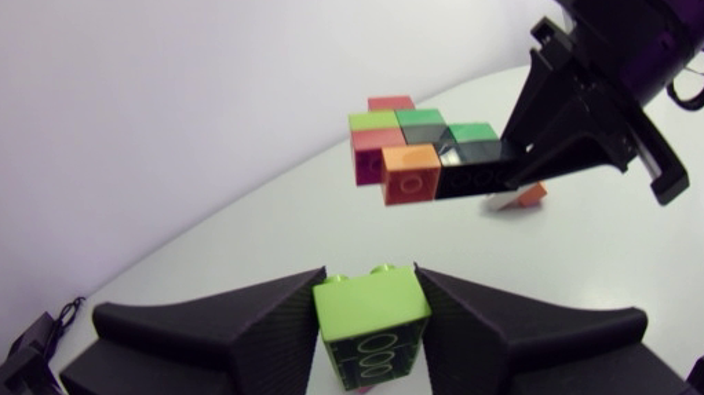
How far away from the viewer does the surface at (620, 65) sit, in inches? Depth: 4.0in.
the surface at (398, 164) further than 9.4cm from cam Yes.
